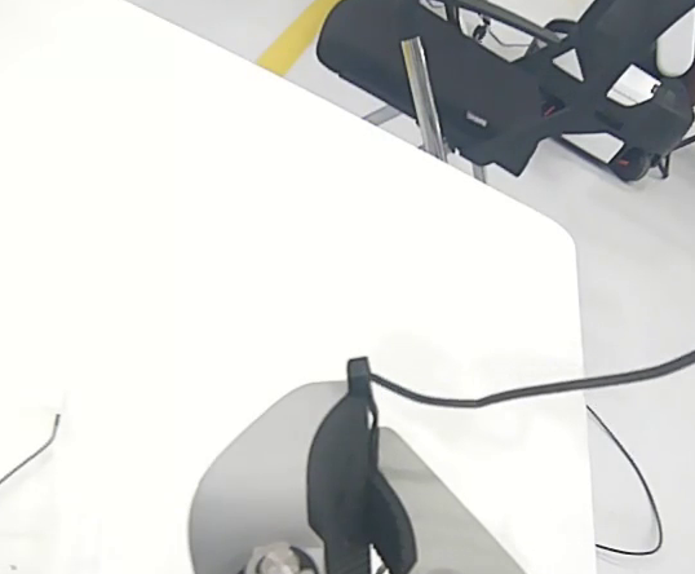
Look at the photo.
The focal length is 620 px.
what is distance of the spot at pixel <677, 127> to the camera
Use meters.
2.331 metres
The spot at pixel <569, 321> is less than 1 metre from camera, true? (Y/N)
Y
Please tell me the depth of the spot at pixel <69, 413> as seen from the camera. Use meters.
0.299 metres
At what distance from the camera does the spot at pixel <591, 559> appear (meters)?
0.349 metres
